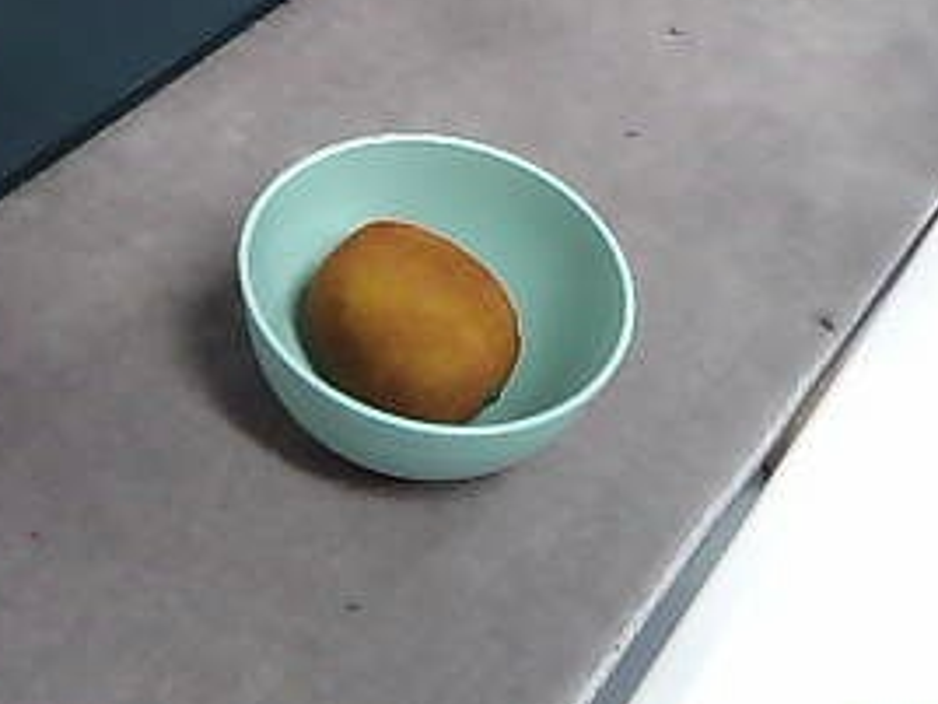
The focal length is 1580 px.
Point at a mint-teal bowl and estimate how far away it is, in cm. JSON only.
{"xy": [561, 264], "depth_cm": 50.7}
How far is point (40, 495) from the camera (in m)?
0.46
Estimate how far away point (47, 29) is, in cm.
60.3
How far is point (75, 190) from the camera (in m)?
0.55
